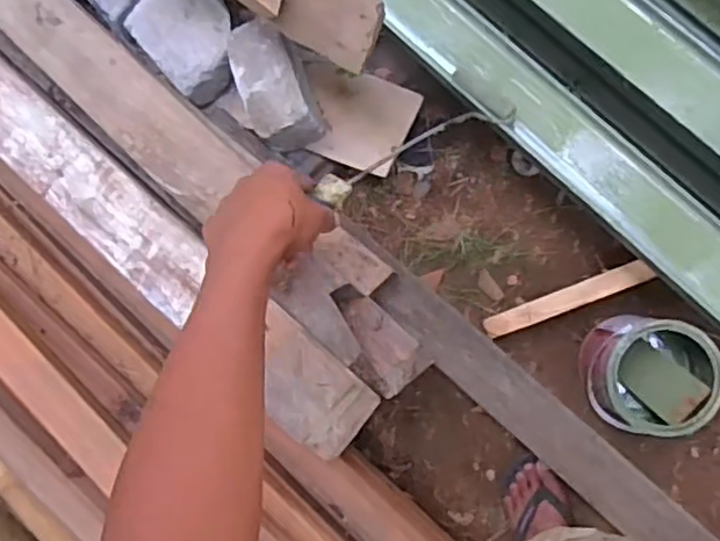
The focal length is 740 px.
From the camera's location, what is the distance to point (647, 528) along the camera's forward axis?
1.158 metres

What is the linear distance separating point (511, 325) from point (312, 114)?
1.579 ft

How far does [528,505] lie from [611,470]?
16.4 centimetres

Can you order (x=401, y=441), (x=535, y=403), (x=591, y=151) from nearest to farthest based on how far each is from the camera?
(x=591, y=151) < (x=535, y=403) < (x=401, y=441)

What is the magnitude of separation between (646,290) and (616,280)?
0.125 metres

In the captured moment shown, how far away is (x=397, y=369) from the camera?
1094mm

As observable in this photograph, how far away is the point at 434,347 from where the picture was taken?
120.6 centimetres

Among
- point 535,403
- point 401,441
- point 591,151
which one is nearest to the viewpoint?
point 591,151

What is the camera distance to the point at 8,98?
3.504 ft

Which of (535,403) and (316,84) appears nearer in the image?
(535,403)

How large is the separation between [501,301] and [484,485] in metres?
0.322

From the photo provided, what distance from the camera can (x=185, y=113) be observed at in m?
1.009

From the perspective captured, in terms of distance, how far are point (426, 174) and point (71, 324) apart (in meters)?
0.666

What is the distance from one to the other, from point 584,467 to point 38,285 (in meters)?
0.947

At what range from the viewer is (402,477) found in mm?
1302

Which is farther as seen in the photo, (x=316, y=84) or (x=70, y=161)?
(x=316, y=84)

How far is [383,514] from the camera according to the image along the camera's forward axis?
1189 millimetres

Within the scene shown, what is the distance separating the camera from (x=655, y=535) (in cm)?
115.8

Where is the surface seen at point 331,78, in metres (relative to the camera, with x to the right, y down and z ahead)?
(-0.050, -0.349, 1.334)

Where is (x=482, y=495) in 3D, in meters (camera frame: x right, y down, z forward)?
(0.214, 0.389, 1.280)

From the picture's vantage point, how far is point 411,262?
134.0cm

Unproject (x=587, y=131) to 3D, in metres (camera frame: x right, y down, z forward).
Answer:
(0.319, -0.195, 1.029)
